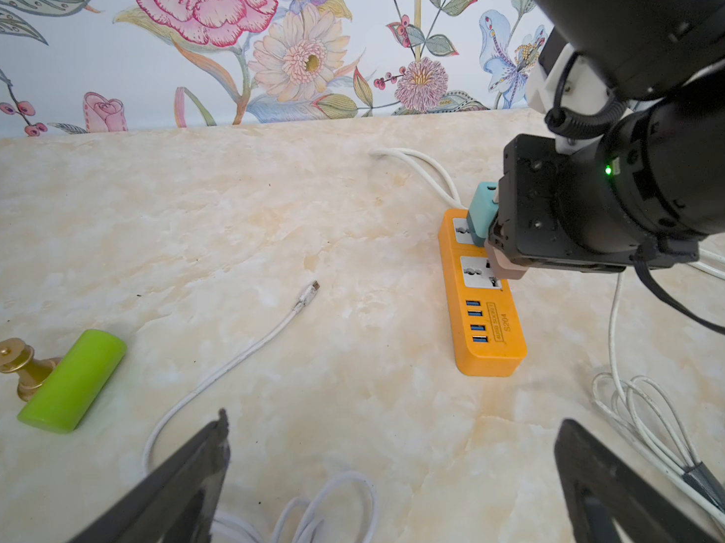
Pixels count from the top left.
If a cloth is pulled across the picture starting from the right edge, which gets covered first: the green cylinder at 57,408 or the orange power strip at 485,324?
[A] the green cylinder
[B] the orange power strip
[B] the orange power strip
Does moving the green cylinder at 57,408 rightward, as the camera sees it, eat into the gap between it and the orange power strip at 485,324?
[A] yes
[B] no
[A] yes
